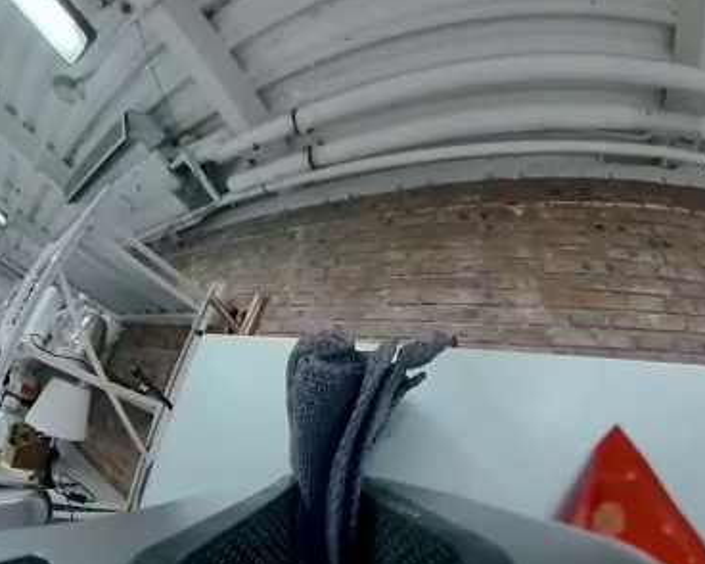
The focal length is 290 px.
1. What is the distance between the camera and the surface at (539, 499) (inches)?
Approximately 3.3 in.
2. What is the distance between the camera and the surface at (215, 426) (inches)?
Approximately 6.1 in.
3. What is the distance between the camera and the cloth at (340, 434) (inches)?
Approximately 3.2 in.
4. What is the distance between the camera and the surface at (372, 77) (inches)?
Approximately 48.0 in.
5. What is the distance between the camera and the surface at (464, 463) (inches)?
Approximately 4.1 in.
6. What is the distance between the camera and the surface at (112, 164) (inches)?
Approximately 57.5 in.
